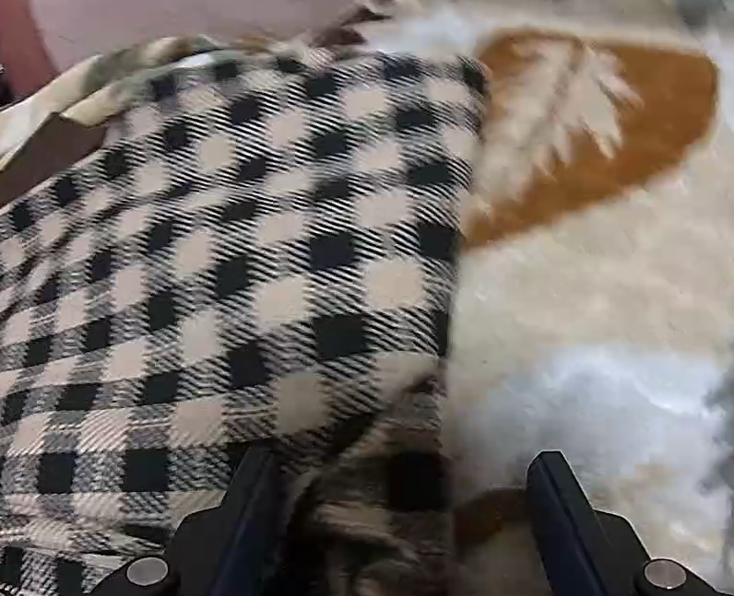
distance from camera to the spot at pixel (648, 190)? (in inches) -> It's roughly 6.3 inches from the lens.
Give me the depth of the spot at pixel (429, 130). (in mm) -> Close to 180 millimeters.
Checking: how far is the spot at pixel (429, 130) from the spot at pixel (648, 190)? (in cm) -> I get 7.3 centimeters.
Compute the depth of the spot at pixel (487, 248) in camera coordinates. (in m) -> Estimated at 0.168 meters.
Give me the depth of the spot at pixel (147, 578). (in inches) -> 2.8 inches from the camera.
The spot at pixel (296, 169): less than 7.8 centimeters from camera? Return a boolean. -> false
